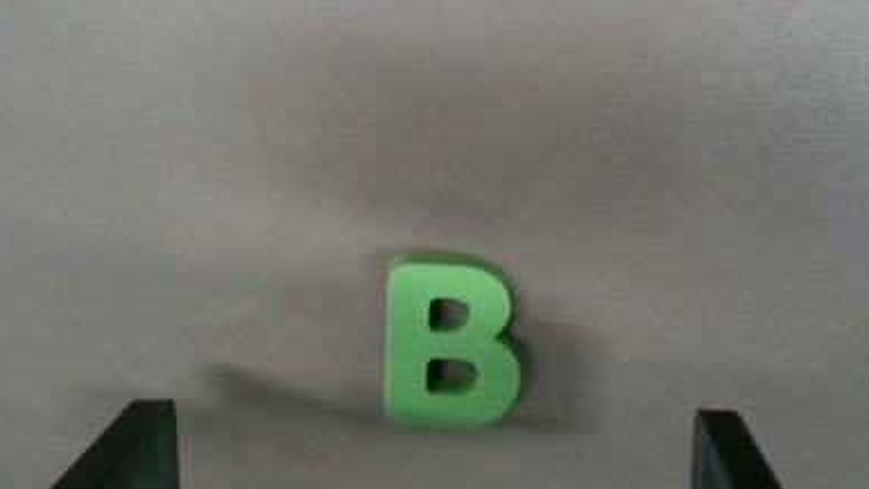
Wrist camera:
For the fingers to point right at the green letter, the wrist-cam view says move up.
Measured sideways from the fingers, the position of the green letter is 0.3 cm to the right.
